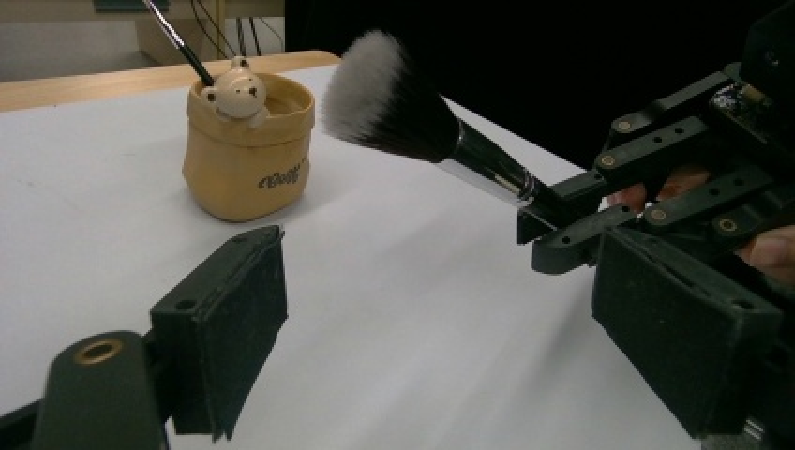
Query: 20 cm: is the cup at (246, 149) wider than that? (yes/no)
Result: No
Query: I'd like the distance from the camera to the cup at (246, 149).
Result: Around 24.4 cm
